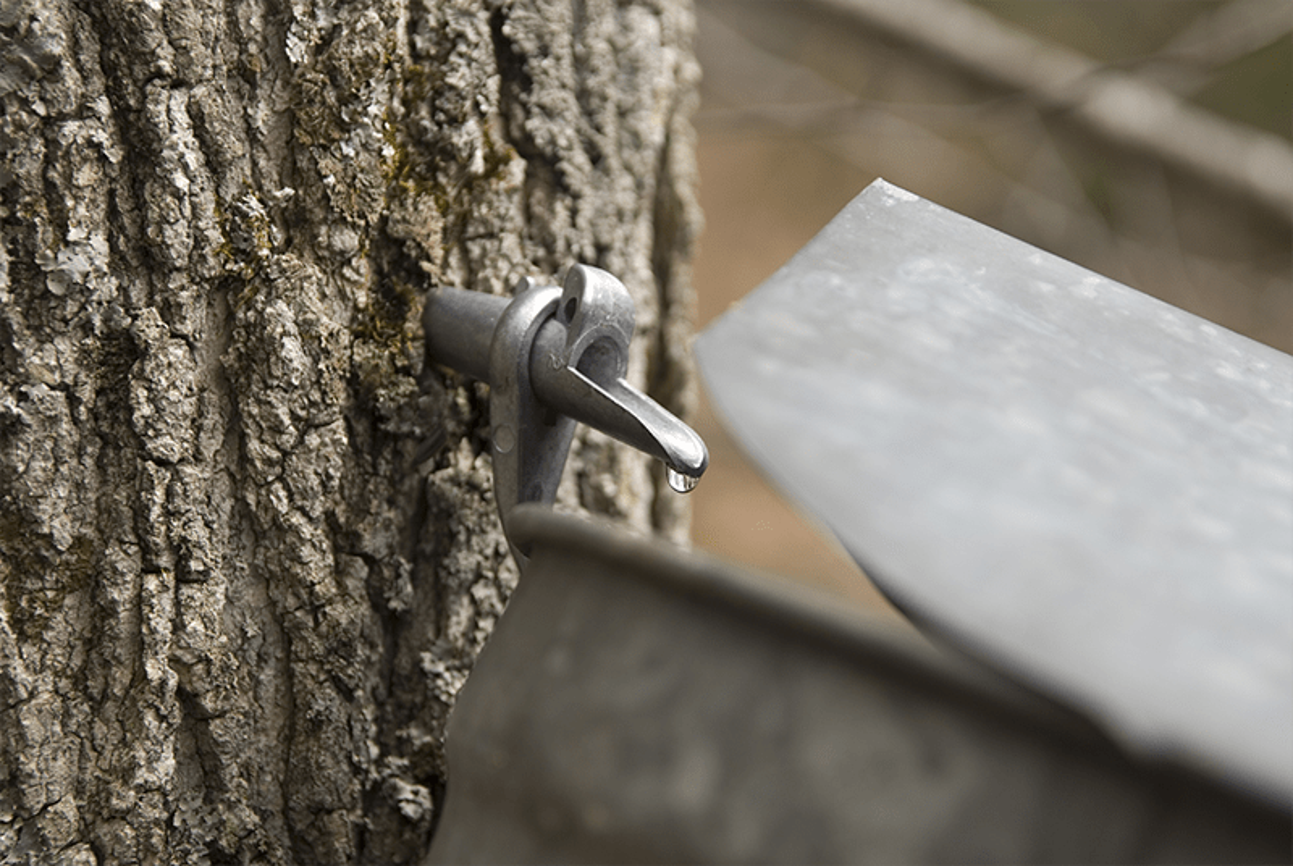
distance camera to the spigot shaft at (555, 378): 24.9cm.
